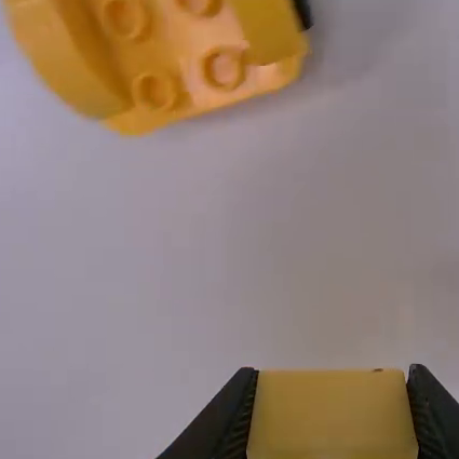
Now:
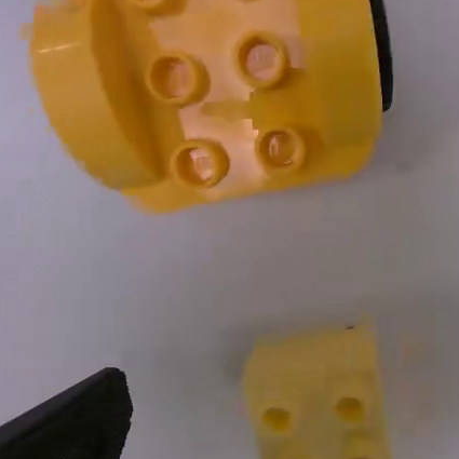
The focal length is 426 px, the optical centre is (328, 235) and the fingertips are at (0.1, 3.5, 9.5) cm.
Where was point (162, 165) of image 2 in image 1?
[128, 95]
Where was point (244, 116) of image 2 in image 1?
[188, 43]
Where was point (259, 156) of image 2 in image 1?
[205, 78]
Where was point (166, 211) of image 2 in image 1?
[138, 133]
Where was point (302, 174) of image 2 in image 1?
[244, 91]
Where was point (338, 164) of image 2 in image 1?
[274, 81]
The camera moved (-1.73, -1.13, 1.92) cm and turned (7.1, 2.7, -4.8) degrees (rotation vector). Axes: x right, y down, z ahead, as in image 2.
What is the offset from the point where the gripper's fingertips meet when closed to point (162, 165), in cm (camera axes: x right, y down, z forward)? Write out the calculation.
In image 1: (128, 95)
Lens distortion: small
Corrected for the turn = (128, 95) rotated by (-7.1, -2.7, 4.8) degrees = (121, 132)
Disparity in x = 121 - 162 = -41 px
Pixels from centre = 121 - 328 = -207 px
Depth = (focal length * move right - pixels from centre * move ahead) / disparity = (426 * (-1.73) - (-207) * 1.92) / (-41) = (-736.98 - (-397.44)) / (-41) = -339.54 / (-41) = 8.3 cm
Right of the camera = (x - centre x) * depth / focal length = (162 - 328) * 8.3 / 426 = -3.2 cm
Down from the camera = (y - centre y) * depth / focal length = (165 - 235) * 8.3 / 426 = -1.4 cm
Offset = (right, down, depth) - fingertips = (-3.2, -1.4, 8.3) - (0.1, 3.5, 9.5) = (-3.3, -4.9, -1.2) cm
Is that point where the fingertips would close? no
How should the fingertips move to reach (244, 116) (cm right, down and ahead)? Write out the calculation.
In image 1: (188, 43)
Lens distortion: small
Corrected for the turn = (188, 43) rotated by (-7.1, -2.7, 4.8) degrees = (187, 90)
Disparity in x = 187 - 244 = -57 px
Pixels from centre = 187 - 328 = -141 px
Depth = (focal length * move right - pixels from centre * move ahead) / disparity = (426 * (-1.73) - (-141) * 1.92) / (-57) = (-736.98 - (-270.72)) / (-57) = -466.26 / (-57) = 8.2 cm
Right of the camera = (x - centre x) * depth / focal length = (244 - 328) * 8.2 / 426 = -1.6 cm
Down from the camera = (y - centre y) * depth / focal length = (116 - 235) * 8.2 / 426 = -2.3 cm
Offset = (right, down, depth) - fingertips = (-1.6, -2.3, 8.2) - (0.1, 3.5, 9.5) = (-1.7, -5.8, -1.3) cm
Is that point where the fingertips would close? no
